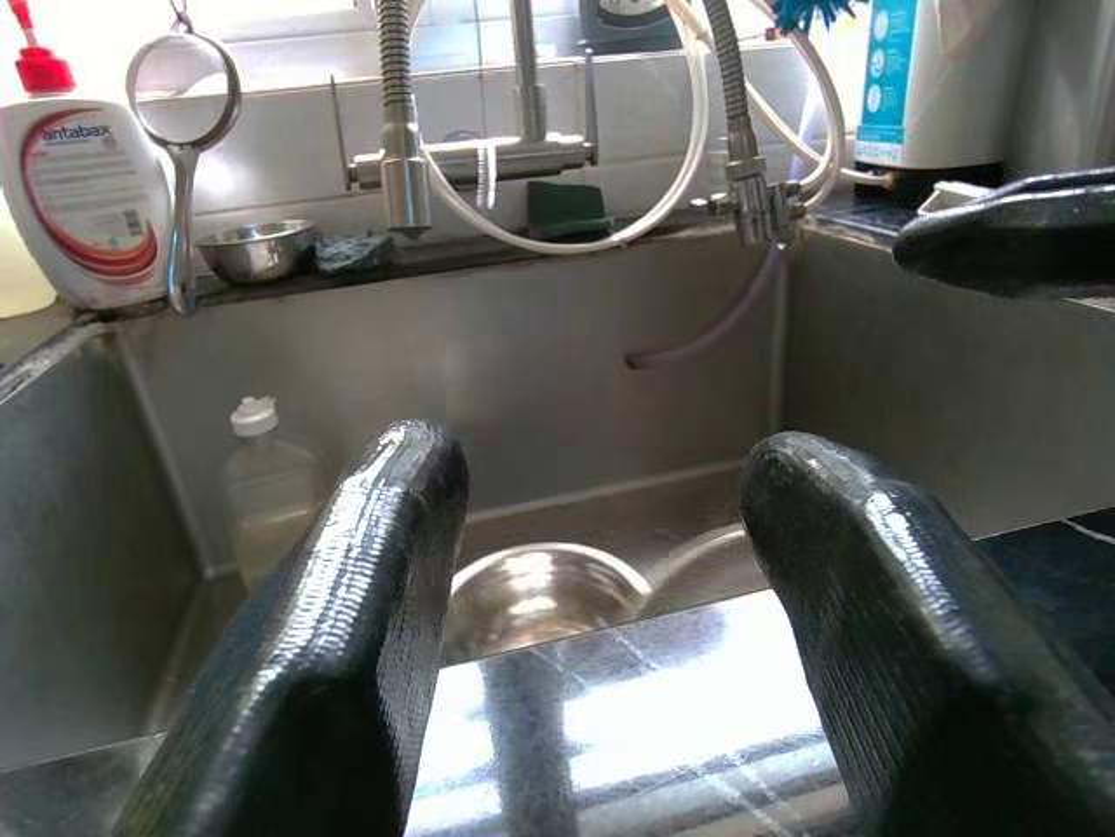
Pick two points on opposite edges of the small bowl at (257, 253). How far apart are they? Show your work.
True size ≈ 7.5 cm
Edge pixels: (208, 263), (314, 242)
Size in the image = √((314 − 208)² + (263 − 242)²) = 108 px
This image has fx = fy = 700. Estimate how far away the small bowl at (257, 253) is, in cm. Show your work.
Depth = focal length × true size ÷ size in the image = 700 × 7.5 ÷ 108 = 48.6 cm
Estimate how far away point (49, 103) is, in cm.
43.8
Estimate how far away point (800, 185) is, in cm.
46.1
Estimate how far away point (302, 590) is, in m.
0.061
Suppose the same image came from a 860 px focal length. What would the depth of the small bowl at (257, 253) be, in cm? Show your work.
Depth = focal length × true size ÷ size in the image = 860 × 7.5 ÷ 108 = 59.7 cm
